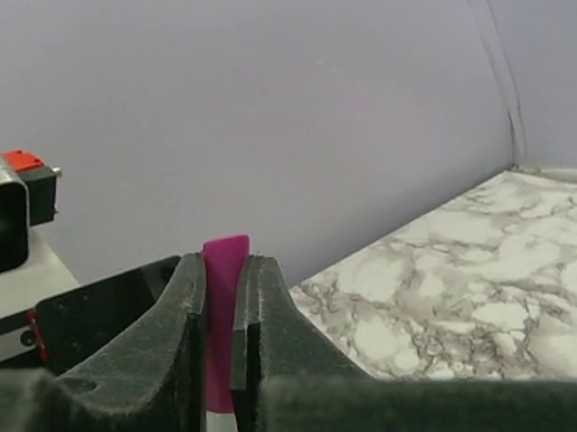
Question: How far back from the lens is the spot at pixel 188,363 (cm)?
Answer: Approximately 8.3 centimetres.

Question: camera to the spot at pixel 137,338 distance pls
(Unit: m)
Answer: Approximately 0.092 metres.

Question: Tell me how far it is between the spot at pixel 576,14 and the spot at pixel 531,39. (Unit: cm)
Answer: Approximately 8.4 centimetres.

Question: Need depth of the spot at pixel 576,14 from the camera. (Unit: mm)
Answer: Approximately 731 millimetres.

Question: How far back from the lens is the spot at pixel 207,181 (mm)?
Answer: Approximately 770 millimetres.

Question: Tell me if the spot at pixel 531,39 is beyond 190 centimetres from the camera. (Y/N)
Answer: N.

